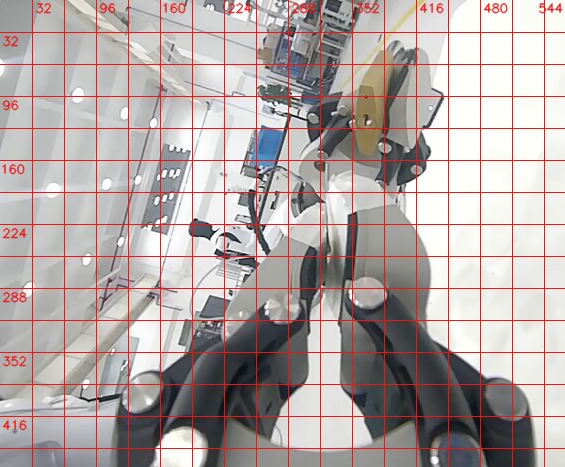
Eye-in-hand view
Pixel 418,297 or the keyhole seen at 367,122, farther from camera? keyhole seen at 367,122
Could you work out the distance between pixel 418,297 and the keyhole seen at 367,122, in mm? 125
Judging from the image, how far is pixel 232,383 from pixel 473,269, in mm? 428
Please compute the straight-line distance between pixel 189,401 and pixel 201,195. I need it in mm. 6715
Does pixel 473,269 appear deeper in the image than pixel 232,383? yes
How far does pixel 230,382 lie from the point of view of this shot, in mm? 79
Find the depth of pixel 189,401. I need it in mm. 74
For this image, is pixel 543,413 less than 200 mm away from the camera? no
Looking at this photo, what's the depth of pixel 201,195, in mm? 6616
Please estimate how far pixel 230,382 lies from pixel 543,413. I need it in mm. 335
